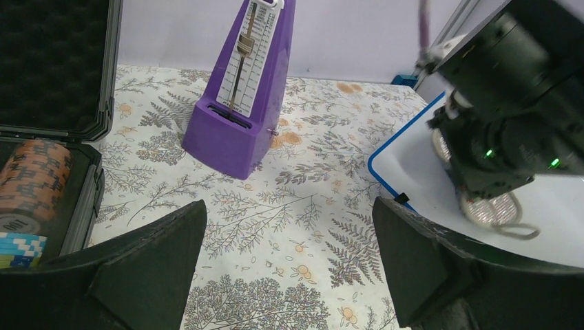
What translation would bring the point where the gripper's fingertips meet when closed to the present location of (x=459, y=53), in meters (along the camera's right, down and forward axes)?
(0.106, -0.091, 0.035)

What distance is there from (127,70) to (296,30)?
11.99 inches

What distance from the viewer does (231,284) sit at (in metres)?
0.271

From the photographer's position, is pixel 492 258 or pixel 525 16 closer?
pixel 492 258

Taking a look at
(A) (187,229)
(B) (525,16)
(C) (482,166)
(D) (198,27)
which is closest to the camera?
(A) (187,229)

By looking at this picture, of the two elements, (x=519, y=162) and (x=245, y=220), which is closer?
(x=519, y=162)

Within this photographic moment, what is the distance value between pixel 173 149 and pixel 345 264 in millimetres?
244

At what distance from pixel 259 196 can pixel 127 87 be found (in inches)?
9.72

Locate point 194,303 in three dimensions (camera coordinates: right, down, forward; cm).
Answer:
(-8.4, 11.5, 24.9)

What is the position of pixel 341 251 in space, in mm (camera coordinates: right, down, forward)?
(55, 96, 339)

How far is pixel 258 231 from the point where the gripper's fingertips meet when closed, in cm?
18.3

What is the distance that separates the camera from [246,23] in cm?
28.0

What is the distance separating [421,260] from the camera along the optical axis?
0.310 ft

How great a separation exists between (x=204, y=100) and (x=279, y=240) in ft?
0.588

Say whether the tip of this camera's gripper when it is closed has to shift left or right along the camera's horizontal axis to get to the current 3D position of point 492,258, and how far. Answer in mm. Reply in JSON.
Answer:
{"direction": "right", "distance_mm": 51}

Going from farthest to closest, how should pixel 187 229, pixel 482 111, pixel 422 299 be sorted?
pixel 482 111 → pixel 187 229 → pixel 422 299

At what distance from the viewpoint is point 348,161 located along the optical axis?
46.3cm

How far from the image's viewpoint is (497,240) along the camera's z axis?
0.362 metres

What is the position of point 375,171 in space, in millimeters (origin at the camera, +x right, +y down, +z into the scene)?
(118, 5, 426)

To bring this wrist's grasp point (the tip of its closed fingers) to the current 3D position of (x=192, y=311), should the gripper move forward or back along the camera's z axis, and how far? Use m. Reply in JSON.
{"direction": "forward", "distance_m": 0.095}

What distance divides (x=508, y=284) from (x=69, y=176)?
0.285m

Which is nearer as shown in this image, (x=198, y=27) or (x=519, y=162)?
(x=519, y=162)

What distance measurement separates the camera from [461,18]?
0.708 metres

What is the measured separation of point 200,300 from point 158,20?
40.4cm

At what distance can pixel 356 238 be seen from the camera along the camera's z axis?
35.9 centimetres

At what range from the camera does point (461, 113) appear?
0.891 feet

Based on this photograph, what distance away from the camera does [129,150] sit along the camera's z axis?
33.7cm
